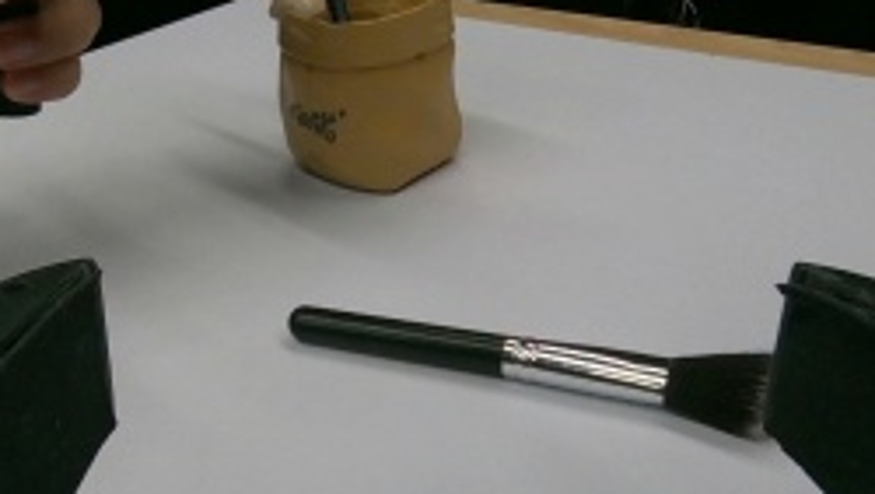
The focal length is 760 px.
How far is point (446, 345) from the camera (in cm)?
23.1
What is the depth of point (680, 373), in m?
0.202
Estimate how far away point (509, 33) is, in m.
0.499
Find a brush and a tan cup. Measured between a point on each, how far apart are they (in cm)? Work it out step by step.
Brush: pixel (708, 387), depth: about 19.7 cm
Tan cup: pixel (372, 124), depth: about 31.8 cm
Gap in the image plane: about 12.5 cm
Depth gap = 31.8 - 19.7 = 12.1 cm
Distance = sqrt(gap in the image plane^2 + depth gap^2) = sqrt(12.5^2 + 12.1^2) = 17.4 cm
